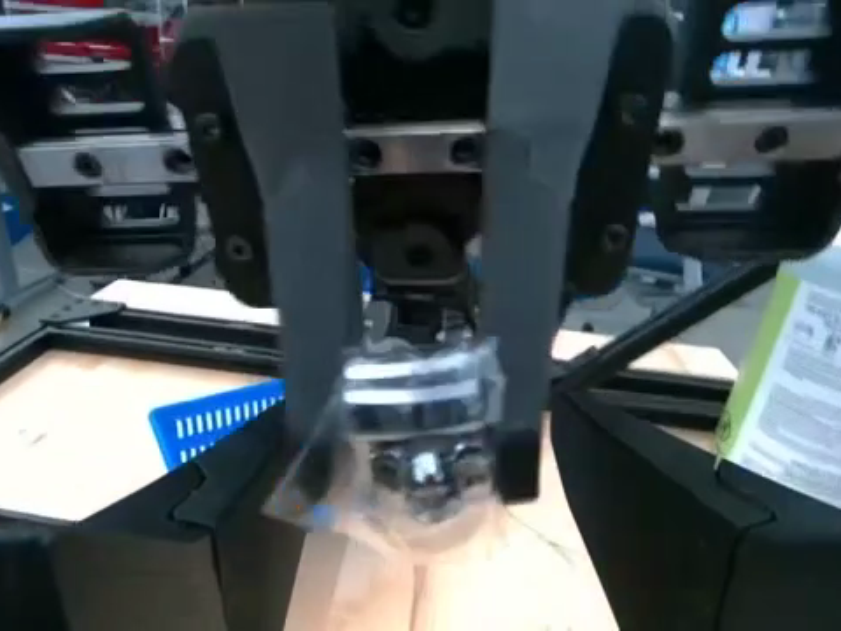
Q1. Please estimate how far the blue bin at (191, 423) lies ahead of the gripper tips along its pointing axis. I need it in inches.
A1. Something like 10.1 inches.

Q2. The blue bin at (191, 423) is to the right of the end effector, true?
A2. no

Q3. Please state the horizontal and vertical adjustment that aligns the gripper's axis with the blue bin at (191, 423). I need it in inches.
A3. Move the gripper 6.0 inches to the left and 5.9 inches down.

